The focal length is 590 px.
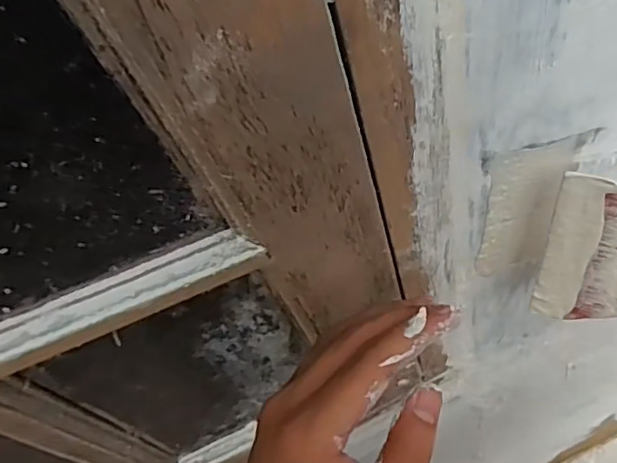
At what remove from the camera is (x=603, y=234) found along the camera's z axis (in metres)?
0.294

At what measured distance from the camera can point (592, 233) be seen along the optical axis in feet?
0.966

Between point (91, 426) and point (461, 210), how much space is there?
248 millimetres

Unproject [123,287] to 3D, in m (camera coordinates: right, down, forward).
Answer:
(-0.078, 0.024, 0.288)

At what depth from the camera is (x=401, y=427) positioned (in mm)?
228

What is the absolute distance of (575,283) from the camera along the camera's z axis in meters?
0.328

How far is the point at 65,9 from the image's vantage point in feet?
0.615

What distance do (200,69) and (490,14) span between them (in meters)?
0.110

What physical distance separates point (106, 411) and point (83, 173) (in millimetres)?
200

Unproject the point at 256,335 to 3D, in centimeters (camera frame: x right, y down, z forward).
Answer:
(-2.8, 6.2, 37.7)

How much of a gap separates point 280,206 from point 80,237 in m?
0.079

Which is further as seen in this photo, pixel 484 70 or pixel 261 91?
pixel 484 70

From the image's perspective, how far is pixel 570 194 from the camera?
283 mm

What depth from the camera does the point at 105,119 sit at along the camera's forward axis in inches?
8.69

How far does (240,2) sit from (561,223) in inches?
7.98

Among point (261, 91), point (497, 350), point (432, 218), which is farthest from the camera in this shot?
point (497, 350)

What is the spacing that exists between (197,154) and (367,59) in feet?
0.243

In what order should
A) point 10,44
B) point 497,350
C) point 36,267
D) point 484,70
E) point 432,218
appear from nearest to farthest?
point 10,44
point 484,70
point 36,267
point 432,218
point 497,350

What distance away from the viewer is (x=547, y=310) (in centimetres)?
35.3

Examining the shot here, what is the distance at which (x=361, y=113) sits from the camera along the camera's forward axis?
239 mm

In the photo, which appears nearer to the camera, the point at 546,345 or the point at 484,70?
the point at 484,70

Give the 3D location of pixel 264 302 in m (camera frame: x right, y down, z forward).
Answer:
(-0.022, 0.039, 0.351)

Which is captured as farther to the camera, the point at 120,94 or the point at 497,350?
the point at 497,350
